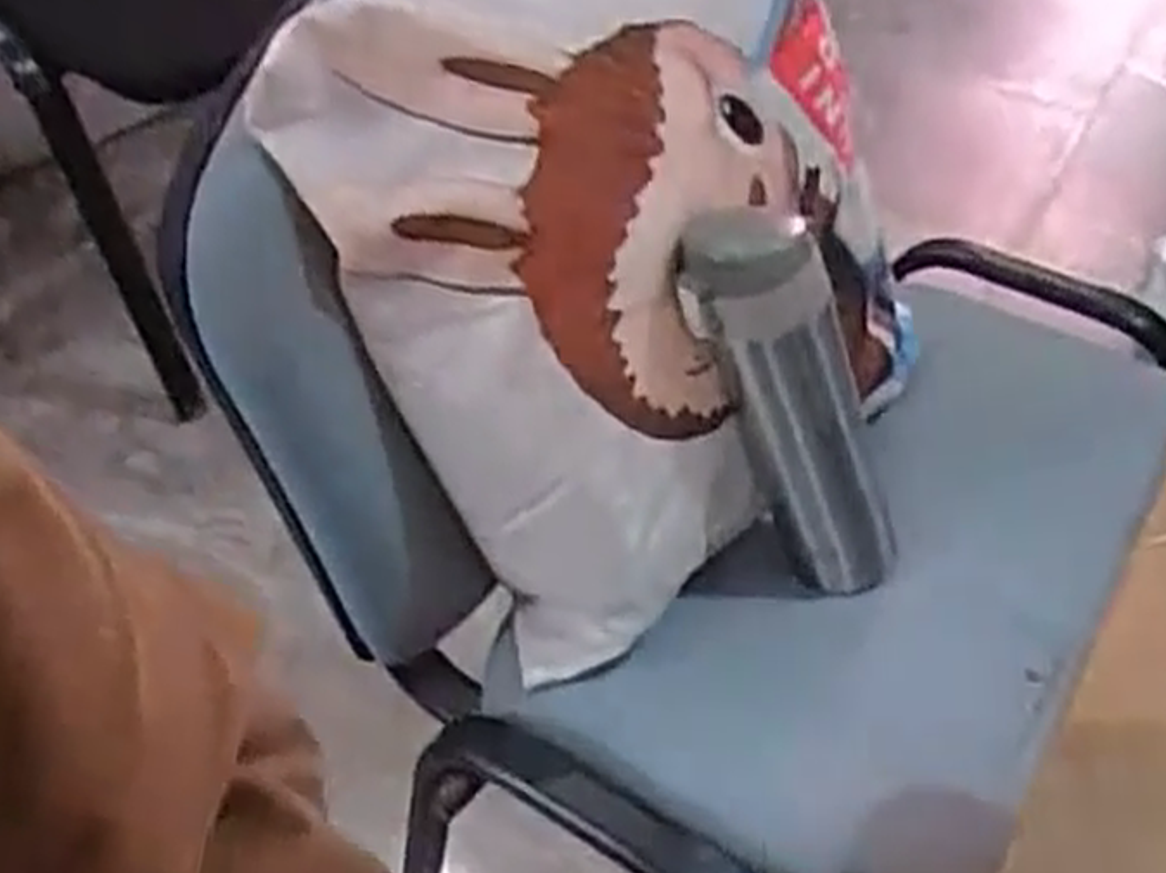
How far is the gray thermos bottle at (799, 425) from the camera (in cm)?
72.7
